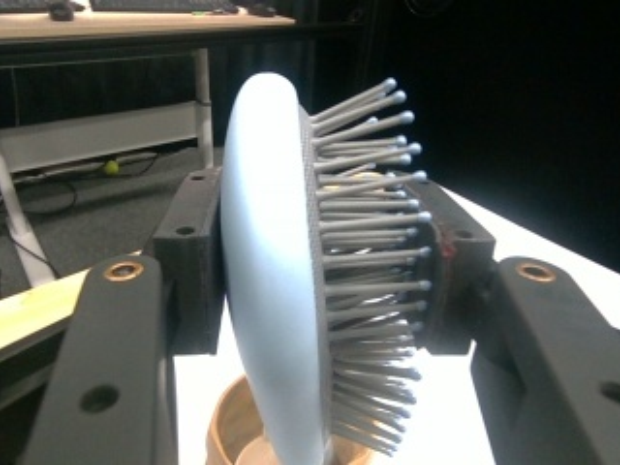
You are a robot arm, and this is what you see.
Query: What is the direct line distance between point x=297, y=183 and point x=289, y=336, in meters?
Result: 0.030
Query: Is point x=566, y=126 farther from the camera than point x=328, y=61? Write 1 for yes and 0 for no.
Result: 0
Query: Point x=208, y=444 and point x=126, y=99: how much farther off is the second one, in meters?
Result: 1.457
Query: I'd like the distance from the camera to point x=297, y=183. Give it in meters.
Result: 0.083
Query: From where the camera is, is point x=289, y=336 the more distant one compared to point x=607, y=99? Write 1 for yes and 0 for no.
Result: 0
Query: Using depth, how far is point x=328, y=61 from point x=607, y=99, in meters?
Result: 0.770
